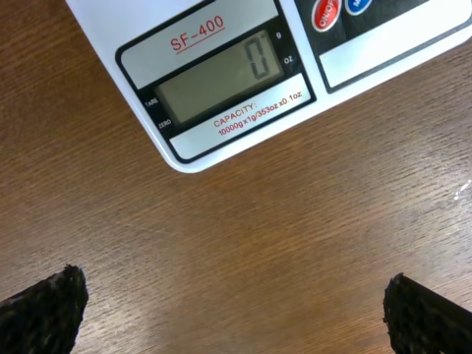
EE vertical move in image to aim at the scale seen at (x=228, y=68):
Up.
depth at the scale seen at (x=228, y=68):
134 millimetres.
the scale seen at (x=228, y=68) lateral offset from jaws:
Left 5 millimetres.
